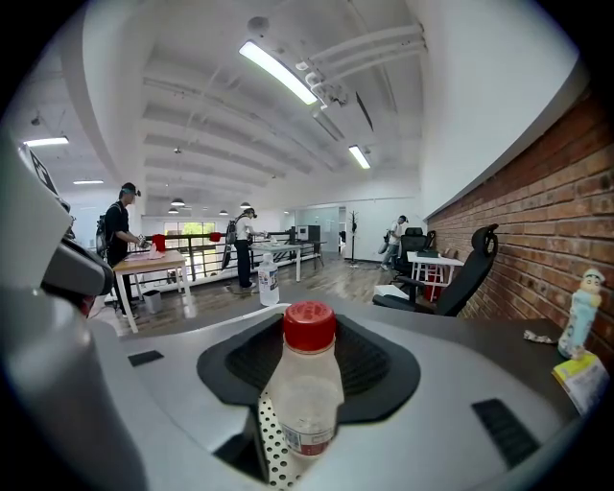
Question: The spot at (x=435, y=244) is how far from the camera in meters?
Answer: ~2.42 m.

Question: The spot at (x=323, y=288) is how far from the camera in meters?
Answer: ~2.66 m.

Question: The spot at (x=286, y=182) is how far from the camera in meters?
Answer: ~6.21 m.

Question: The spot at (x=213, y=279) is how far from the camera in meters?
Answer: ~2.74 m.

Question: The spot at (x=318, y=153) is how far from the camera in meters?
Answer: ~4.04 m.

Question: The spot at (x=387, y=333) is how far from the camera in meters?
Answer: ~0.34 m.

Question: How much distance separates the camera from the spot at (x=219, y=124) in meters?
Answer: ~2.53 m.

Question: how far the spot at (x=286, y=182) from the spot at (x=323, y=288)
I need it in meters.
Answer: ~5.23 m.

